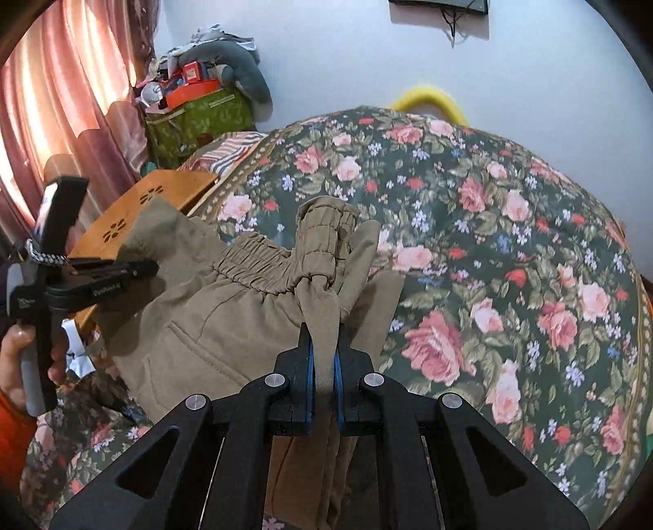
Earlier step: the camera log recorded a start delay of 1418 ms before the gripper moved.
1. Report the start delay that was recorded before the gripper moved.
1418 ms
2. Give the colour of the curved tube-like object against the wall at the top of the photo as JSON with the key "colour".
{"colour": "yellow"}
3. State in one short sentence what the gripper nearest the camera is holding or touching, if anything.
The gripper is gripping the brown pants between its jaws.
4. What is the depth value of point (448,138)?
34.8 centimetres
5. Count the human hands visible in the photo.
One hand
